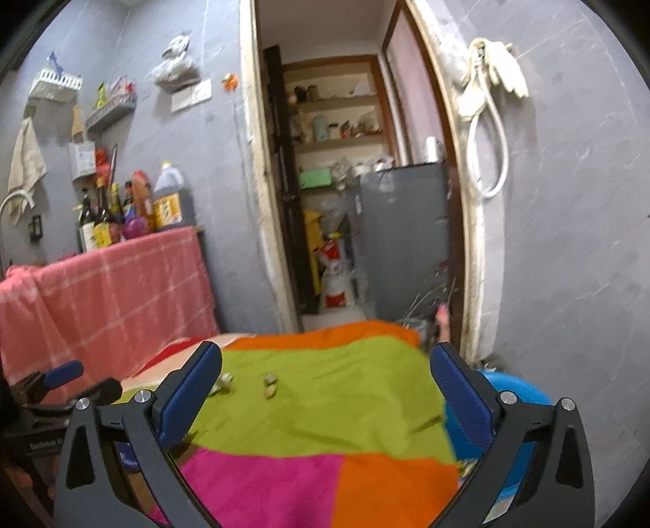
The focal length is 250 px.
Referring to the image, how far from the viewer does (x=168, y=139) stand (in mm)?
693

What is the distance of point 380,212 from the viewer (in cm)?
110.6

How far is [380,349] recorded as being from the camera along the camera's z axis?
339mm

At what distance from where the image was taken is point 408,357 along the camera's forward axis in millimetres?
320

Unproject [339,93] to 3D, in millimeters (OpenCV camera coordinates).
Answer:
(148, -1552, 1780)

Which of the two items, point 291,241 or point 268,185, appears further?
point 291,241

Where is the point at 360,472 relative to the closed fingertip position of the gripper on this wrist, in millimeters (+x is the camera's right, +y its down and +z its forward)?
(30, 130, 24)

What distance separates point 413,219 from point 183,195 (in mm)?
977

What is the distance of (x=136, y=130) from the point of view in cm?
67.8

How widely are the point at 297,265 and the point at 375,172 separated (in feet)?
2.69

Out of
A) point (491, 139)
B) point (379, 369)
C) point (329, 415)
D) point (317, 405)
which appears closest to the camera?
point (329, 415)

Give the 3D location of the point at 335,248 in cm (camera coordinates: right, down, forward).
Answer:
(9.1, -14.9, 170.3)

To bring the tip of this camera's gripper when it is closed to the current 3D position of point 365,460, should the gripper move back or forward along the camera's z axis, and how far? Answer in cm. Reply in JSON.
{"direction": "forward", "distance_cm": 3.5}

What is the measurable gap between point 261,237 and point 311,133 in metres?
1.49

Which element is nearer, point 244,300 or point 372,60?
point 244,300

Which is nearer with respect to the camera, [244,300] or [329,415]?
[329,415]

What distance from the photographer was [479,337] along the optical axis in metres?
0.85

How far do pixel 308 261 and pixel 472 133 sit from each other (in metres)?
1.27

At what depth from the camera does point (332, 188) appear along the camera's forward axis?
72.75 inches

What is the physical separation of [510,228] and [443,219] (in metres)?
0.44

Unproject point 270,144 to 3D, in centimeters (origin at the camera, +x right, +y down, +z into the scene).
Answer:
(-18.5, -45.1, 79.9)

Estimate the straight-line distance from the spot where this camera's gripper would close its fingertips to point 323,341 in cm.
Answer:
29.4

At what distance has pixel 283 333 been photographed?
0.87 metres

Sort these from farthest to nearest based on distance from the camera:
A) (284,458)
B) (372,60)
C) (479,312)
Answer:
(372,60)
(479,312)
(284,458)

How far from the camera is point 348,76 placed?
5.735 ft

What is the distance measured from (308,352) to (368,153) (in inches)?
76.58

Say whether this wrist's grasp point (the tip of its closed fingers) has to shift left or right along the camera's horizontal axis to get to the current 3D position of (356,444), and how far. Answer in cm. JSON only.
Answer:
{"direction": "right", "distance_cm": 2.9}
